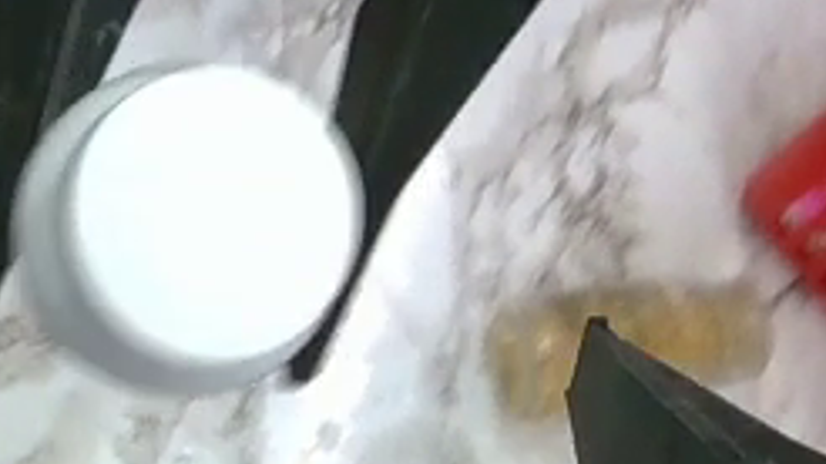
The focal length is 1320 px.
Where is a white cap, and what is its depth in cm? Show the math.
Location: (186, 223)
Edge pixels: (15, 228), (357, 228)
Size in pixels = 357 - 15 = 342 px
Actual size: about 4.6 cm
Distance = focal length * actual size / size in pixels = 1320 * 4.6 / 342 = 17.8 cm
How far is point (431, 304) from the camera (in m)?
0.513
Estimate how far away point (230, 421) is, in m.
0.488
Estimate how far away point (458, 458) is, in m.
0.497
